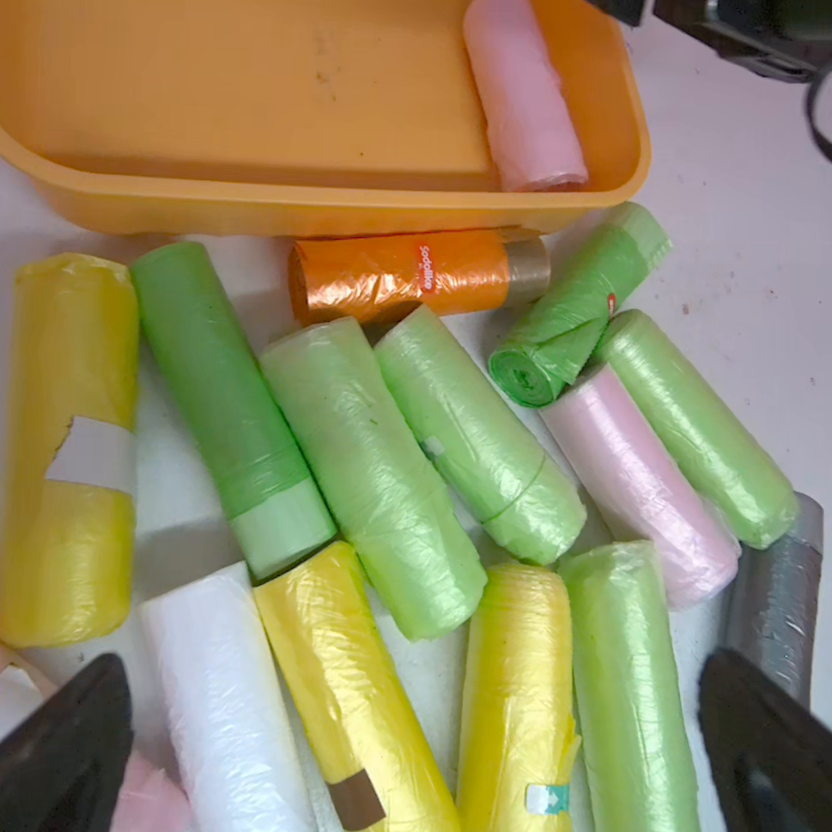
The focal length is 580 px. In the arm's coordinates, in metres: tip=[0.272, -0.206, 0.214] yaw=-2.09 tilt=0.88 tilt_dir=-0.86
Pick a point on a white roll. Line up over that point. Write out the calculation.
White roll: pixel (232, 728)
Going straight down, the gripper lands at: (262, 626)
Offset right in the picture ≈ -0.010 m
Offset up in the picture ≈ -0.033 m
Picture right, in the arm's axes = (cos(yaw), sin(yaw)) = (cos(-2.09), sin(-2.09)) = (-0.496, -0.868)
Picture up, in the arm's axes = (-sin(yaw), cos(yaw)) = (0.868, -0.496)
Move = offset right * picture right + offset up * picture up = -0.010 * (-0.496, -0.868) + (-0.033) * (0.868, -0.496) = (-0.024, 0.025) m
New position = tip + move = (0.272, -0.206) + (-0.024, 0.025) = (0.248, -0.181) m
Length of the move = sqrt((-0.024)^2 + 0.025^2) = 0.035 m
Lined up to begin with (within 0.02 m)? 0.035 >= 0.02, so no
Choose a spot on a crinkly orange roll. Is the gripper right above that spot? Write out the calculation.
Crinkly orange roll: pixel (403, 281)
Going straight down, the gripper lands at: (262, 626)
Offset right in the picture ≈ 0.058 m
Offset up in the picture ≈ 0.155 m
Picture right, in the arm's axes = (cos(yaw), sin(yaw)) = (cos(-2.09), sin(-2.09)) = (-0.496, -0.868)
Picture up, in the arm's axes = (-sin(yaw), cos(yaw)) = (0.868, -0.496)
Move = offset right * picture right + offset up * picture up = 0.058 * (-0.496, -0.868) + 0.155 * (0.868, -0.496) = (0.106, -0.127) m
New position = tip + move = (0.272, -0.206) + (0.106, -0.127) = (0.378, -0.333) m
Length of the move = sqrt(0.106^2 + (-0.127)^2) = 0.165 m
Lined up (within 0.02 m)? 0.165 >= 0.02, so no
